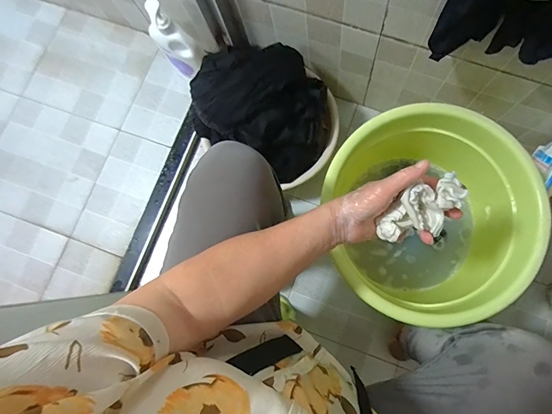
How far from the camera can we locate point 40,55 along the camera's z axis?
103.7cm

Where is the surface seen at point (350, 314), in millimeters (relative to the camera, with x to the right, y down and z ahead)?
(185, 261, 826)

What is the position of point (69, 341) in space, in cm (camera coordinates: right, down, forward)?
(-14.1, 9.3, 25.7)

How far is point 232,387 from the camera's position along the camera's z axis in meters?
0.29

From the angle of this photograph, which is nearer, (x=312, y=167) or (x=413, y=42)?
(x=413, y=42)

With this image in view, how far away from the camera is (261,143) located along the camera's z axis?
2.347ft

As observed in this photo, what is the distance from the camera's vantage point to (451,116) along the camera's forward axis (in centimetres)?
53.7

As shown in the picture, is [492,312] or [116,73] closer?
[492,312]

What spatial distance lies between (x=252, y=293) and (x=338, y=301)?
50.5 cm

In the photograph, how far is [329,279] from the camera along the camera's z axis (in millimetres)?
841

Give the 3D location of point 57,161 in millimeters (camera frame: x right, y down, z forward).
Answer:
(-566, -121, 977)

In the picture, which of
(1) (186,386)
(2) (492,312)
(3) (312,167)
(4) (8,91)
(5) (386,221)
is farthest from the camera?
(4) (8,91)

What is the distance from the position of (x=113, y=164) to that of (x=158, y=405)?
0.81 metres

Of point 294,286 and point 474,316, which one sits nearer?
point 474,316

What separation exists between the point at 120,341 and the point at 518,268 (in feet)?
1.83

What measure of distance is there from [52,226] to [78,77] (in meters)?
0.43

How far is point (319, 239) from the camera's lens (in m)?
0.40

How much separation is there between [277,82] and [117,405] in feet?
1.87

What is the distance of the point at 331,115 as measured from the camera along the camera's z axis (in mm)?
786

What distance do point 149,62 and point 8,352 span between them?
2.882 ft

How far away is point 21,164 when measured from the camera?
98.7 cm

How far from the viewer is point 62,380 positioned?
0.24m

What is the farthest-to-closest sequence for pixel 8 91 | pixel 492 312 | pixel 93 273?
pixel 8 91 → pixel 93 273 → pixel 492 312
